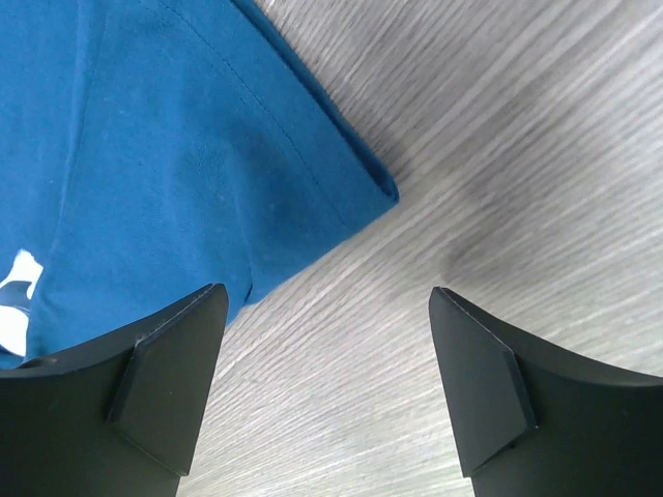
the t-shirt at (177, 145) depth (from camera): 19 centimeters
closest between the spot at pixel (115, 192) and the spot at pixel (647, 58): The spot at pixel (647, 58)
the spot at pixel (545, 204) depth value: 13 centimeters
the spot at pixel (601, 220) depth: 12 centimeters
